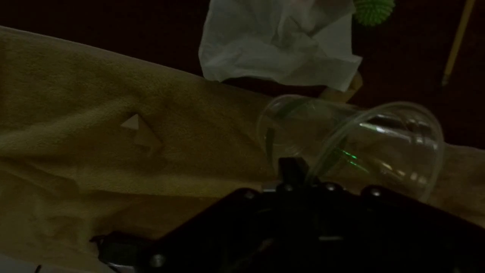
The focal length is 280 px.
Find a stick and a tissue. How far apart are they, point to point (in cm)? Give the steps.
Stick: pixel (458, 42), depth ≈ 30.6 cm
Tissue: pixel (280, 49), depth ≈ 30.8 cm
Offset across the image ≈ 19.5 cm
Depth offset = 30.8 − 30.6 = 0.2 cm
Straight-line distance = √(offset across the image² + depth offset²) = √(19.5² + 0.2²) = 19.5 cm
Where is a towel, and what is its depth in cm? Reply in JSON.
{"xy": [94, 159], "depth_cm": 44.3}
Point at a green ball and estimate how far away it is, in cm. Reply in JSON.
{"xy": [373, 11], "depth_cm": 27.0}
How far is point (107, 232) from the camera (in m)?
0.56
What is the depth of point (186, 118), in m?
0.39
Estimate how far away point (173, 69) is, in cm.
35.2
